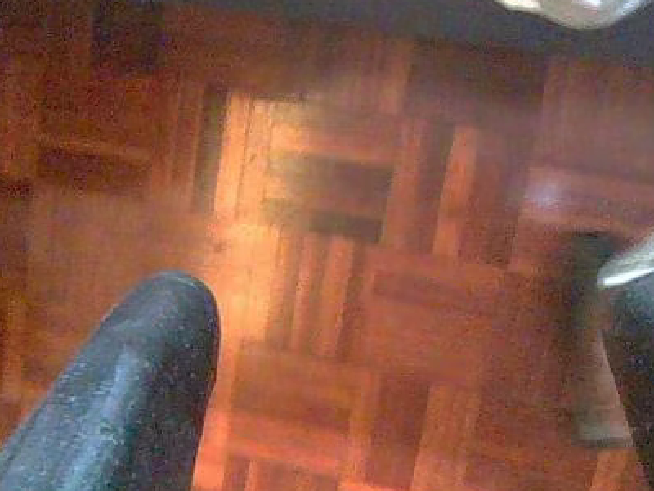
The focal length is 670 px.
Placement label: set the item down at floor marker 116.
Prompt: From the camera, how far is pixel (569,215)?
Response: Approximately 626 mm

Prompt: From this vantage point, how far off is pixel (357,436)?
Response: Approximately 700 mm

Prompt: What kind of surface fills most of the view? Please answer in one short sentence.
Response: The view is mostly filled by a reddish-brown wooden parquet floor.

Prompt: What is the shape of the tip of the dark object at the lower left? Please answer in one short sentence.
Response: The tip of the dark object is rounded.

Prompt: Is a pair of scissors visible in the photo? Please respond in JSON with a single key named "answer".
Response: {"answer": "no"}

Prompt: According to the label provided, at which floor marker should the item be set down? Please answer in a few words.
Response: Floor marker 116.

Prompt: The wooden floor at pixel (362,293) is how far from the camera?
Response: Approximately 680 mm

